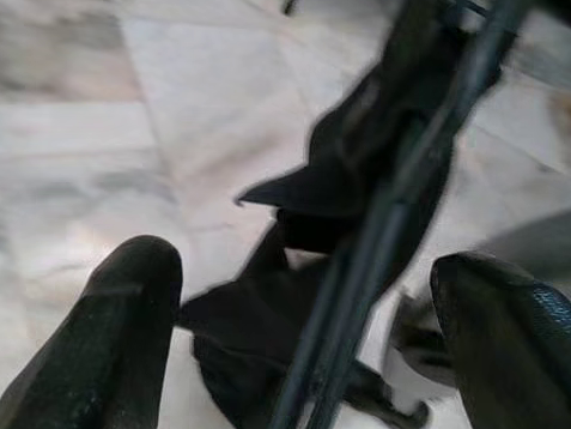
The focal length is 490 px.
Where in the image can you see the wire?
(363, 266)

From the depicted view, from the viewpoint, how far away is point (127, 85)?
0.941 m

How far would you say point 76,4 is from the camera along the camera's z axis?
3.322 ft

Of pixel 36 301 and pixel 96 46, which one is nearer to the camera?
pixel 36 301

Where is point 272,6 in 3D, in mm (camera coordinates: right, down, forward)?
(-31, -472, 1128)

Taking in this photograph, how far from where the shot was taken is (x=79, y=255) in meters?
0.771

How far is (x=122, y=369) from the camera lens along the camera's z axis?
62 mm

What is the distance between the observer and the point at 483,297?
0.269 feet

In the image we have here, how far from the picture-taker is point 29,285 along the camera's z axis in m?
0.733

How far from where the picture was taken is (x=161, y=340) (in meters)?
0.082

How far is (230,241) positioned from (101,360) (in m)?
0.775

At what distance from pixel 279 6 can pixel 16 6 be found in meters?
0.553

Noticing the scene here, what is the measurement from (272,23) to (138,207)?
1.779 ft

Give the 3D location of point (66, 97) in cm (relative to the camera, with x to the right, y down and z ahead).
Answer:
(-40.9, -21.7, 90.1)

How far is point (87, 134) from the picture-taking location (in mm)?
875

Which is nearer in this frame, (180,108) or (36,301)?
(36,301)

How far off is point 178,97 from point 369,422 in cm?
67.7

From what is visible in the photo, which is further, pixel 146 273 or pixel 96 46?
pixel 96 46
